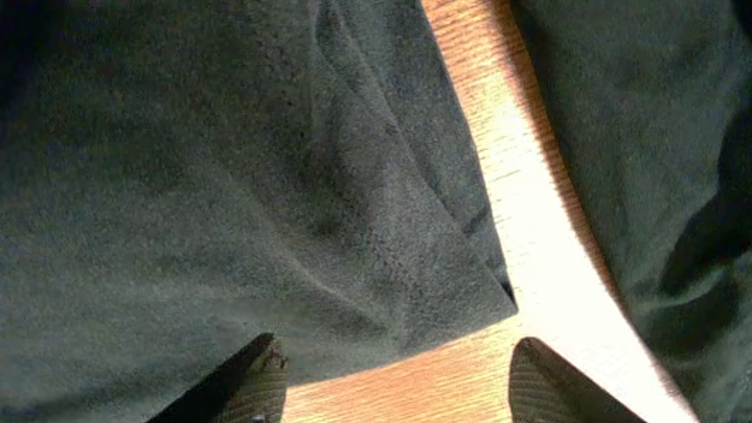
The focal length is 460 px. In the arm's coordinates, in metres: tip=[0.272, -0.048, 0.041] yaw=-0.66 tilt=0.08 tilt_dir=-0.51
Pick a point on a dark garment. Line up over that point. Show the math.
Dark garment: at (688, 30)
Spot straight below the gripper: (385, 247)
Offset right in the image ≈ 0.067 m
Offset up in the image ≈ 0.062 m
Image right, in the arm's axes = (cos(yaw), sin(yaw)) = (cos(-0.66), sin(-0.66)) = (0.790, -0.613)
Image up, in the arm's axes = (-sin(yaw), cos(yaw)) = (0.613, 0.790)
Move = offset right · image right + offset up · image up = 0.067 · (0.790, -0.613) + 0.062 · (0.613, 0.790) = (0.091, 0.008) m
Target = tip + move = (0.272, -0.048) + (0.091, 0.008) = (0.363, -0.040) m
Length of the move = √(0.091² + 0.008²) = 0.091 m
Lined up before the move (within 0.02 m)? 0.091 ≥ 0.02, so no
